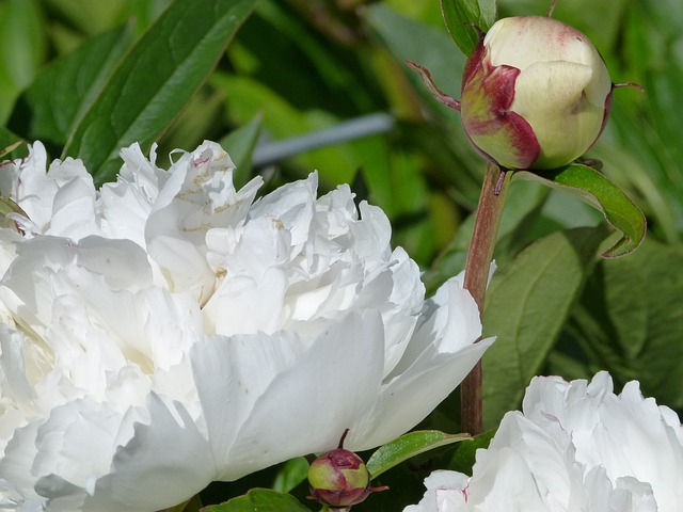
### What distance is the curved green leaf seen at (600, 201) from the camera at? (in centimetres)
39.4

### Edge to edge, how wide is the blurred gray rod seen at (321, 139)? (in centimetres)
0.6

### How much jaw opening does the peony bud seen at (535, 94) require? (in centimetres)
3.8

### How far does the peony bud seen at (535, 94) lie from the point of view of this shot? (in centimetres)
39.3

